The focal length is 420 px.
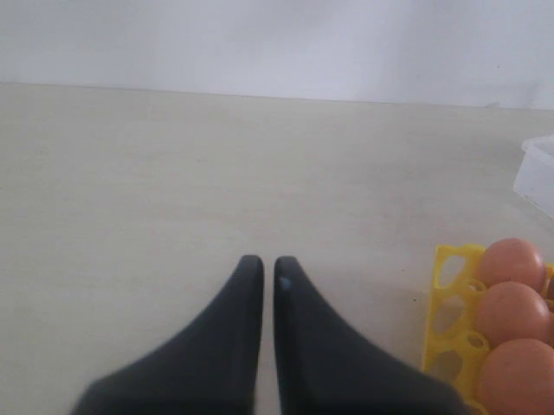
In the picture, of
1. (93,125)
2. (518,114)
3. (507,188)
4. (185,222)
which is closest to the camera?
(185,222)

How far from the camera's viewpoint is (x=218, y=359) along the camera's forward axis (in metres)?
0.065

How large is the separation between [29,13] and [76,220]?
1.106ft

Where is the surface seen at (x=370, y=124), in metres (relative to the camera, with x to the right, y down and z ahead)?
(0.120, -0.081, 0.535)

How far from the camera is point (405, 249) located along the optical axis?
34.1 centimetres

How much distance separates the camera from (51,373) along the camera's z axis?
0.243m

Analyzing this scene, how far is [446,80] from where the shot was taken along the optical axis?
579mm

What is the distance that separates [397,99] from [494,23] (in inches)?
5.67

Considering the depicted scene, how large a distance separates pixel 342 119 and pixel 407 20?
14.6 cm

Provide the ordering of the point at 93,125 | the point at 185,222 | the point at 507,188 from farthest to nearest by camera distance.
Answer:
the point at 93,125, the point at 507,188, the point at 185,222

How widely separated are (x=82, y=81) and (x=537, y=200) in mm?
563

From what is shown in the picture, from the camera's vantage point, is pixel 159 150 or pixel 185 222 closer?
pixel 185 222

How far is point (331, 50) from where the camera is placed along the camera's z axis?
1.830 ft

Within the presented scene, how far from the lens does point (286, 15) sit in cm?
53.4

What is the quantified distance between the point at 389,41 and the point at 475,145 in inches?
6.74

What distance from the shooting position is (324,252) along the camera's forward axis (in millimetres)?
335

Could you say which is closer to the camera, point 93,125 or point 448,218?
point 448,218

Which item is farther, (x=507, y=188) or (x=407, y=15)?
(x=407, y=15)

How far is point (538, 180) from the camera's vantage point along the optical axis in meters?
0.395

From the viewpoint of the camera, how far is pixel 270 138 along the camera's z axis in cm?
49.0

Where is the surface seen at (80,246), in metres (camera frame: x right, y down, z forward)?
(-0.149, 0.045, 0.329)

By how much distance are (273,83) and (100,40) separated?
0.756 ft

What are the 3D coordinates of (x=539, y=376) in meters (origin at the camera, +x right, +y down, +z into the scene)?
(0.114, 0.081, 0.185)
